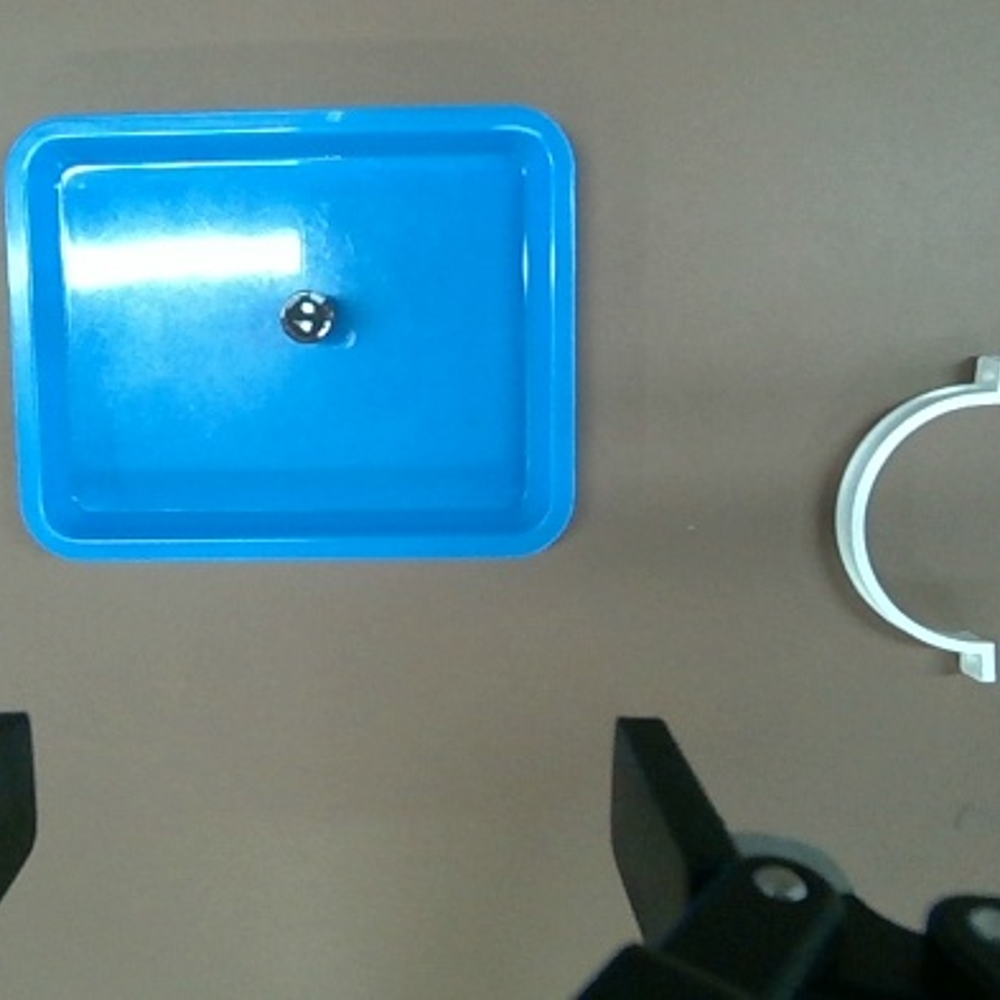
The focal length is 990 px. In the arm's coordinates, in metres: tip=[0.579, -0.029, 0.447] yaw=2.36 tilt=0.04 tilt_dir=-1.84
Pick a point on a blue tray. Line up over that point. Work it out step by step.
Blue tray: pixel (293, 324)
Going straight down, the gripper lands at: (384, 461)
Gap right in the image ≈ -0.048 m
Gap up in the image ≈ 0.085 m
Image right, in the arm's axes = (cos(yaw), sin(yaw)) = (cos(2.36), sin(2.36)) = (-0.710, 0.704)
Image up, in the arm's axes = (-sin(yaw), cos(yaw)) = (-0.704, -0.710)
Move = gap right × image right + gap up × image up = -0.048 × (-0.710, 0.704) + 0.085 × (-0.704, -0.710) = (-0.026, -0.094) m
Target = tip + move = (0.579, -0.029) + (-0.026, -0.094) = (0.553, -0.123) m
Length of the move = √((-0.026)² + (-0.094)²) = 0.098 m
Lined up already (within 0.02 m)? 0.098 ≥ 0.02, so no
